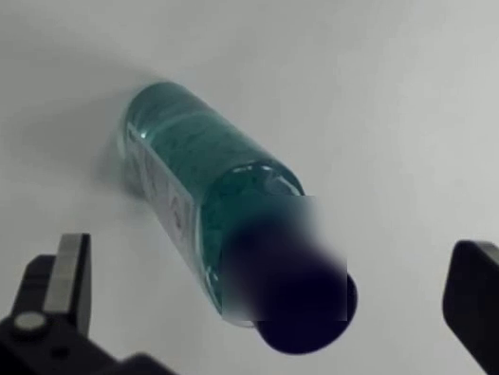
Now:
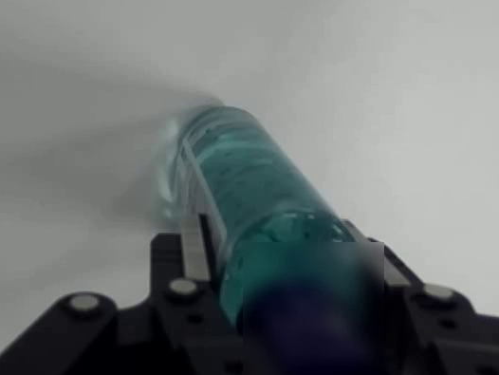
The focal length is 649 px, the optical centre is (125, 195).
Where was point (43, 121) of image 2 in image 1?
[90, 101]
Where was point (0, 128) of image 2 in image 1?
[55, 106]
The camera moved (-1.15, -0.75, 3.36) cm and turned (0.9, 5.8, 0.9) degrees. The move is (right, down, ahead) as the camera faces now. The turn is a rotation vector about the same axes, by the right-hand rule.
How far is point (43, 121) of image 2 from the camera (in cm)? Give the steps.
In image 1: (90, 101)
Lens distortion: small
Corrected for the turn = (90, 101) rotated by (-0.9, -5.8, -0.9) degrees = (22, 112)
Shift in x = 22 - 43 = -21 px
Pixels from centre = 22 - 125 = -103 px
Depth = (focal length * move right - pixels from centre * move ahead) / shift = (649 * (-1.15) - (-103) * 3.36) / (-21) = (-746.35 - (-346.08)) / (-21) = -400.27 / (-21) = 19.1 cm
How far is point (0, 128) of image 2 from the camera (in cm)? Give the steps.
In image 1: (55, 106)
Lens distortion: small
Corrected for the turn = (55, 106) rotated by (-0.9, -5.8, -0.9) degrees = (-14, 117)
Shift in x = -14 - 0 = -14 px
Pixels from centre = -14 - 125 = -139 px
Depth = (focal length * move right - pixels from centre * move ahead) / shift = (649 * (-1.15) - (-139) * 3.36) / (-14) = (-746.35 - (-467.04)) / (-14) = -279.31 / (-14) = 20.0 cm
